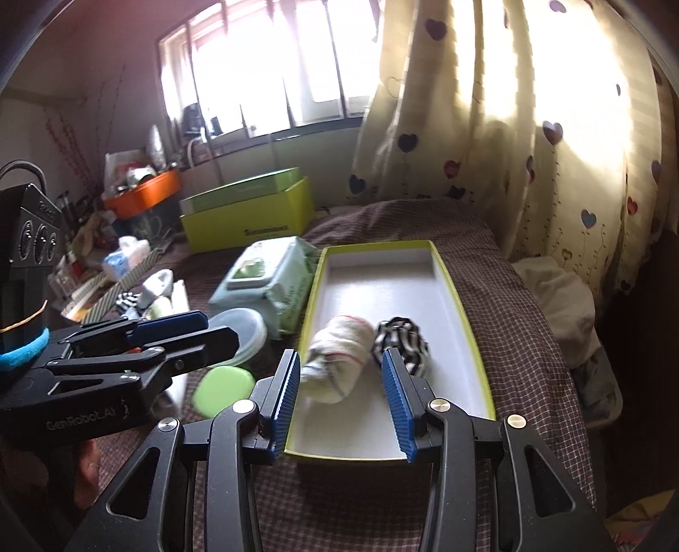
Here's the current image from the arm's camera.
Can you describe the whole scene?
Black gripper jaws reach over a bed or table covered with a dark checked cloth, where an open shallow box holds two rolled-up fabric items. Various household things, including a pack of wipes and another box, sit to the left. Behind them are a bright barred window and a patterned curtain.
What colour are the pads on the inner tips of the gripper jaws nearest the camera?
Blue
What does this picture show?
It shows a gripper in front of an open box with rolled fabric items inside, set on a checked cloth in a cluttered room.
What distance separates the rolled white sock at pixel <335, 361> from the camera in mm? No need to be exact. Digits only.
199
